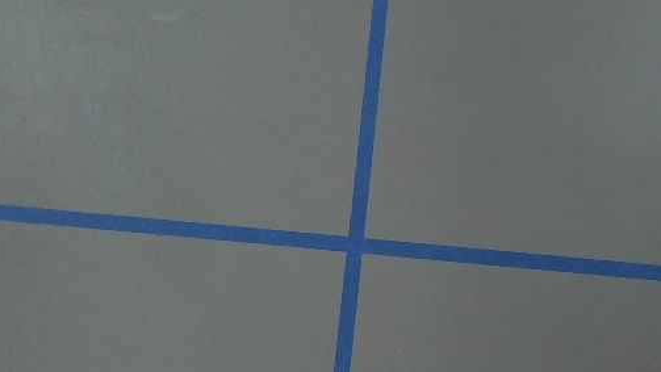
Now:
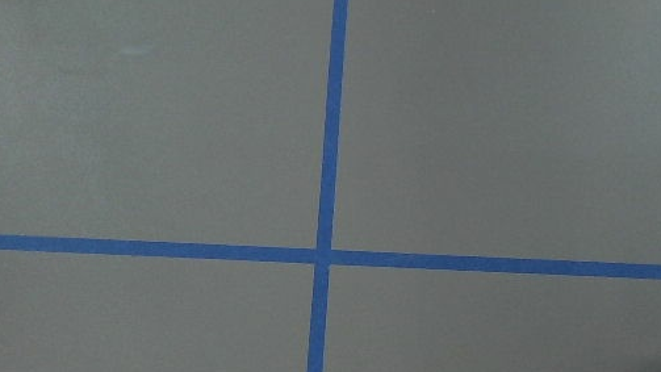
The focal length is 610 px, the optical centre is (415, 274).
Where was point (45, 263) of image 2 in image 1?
[67, 239]
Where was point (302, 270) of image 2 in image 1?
[334, 258]
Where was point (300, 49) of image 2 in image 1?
[339, 22]
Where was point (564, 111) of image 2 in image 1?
[617, 100]
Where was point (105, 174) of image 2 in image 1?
[132, 147]
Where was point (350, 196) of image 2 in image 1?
[386, 182]
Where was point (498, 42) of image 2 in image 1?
[551, 23]
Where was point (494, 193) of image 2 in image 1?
[539, 186]
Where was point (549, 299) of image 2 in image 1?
[591, 301]
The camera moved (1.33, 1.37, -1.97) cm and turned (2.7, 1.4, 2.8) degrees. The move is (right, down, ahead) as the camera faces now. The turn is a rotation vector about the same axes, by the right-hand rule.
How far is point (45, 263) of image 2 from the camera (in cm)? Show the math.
Match in image 1: (67, 239)
Lens distortion: small
Without the rotation = (67, 239) rotated by (-2.7, -1.4, -2.8) degrees = (47, 285)
Parallax in y = 285 - 263 = 22 px
Pixels from centre = 285 - 274 = 11 px
Depth = (focal length · move down - pixels from centre · move ahead) / parallax = (610 · 1.37 - 11 · (-1.97)) / 22 = (835.7 - (-21.67)) / 22 = 857.37 / 22 = 39.0 cm
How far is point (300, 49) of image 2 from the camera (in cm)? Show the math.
Match in image 1: (339, 22)
Lens distortion: small
Without the rotation = (339, 22) rotated by (-2.7, -1.4, -2.8) degrees = (314, 58)
Parallax in x = 314 - 300 = 14 px
Pixels from centre = 314 - 415 = -101 px
Depth = (focal length · move right - pixels from centre · move ahead) / parallax = (610 · 1.33 - (-101) · (-1.97)) / 14 = (811.3 - 198.97) / 14 = 612.33 / 14 = 43.7 cm
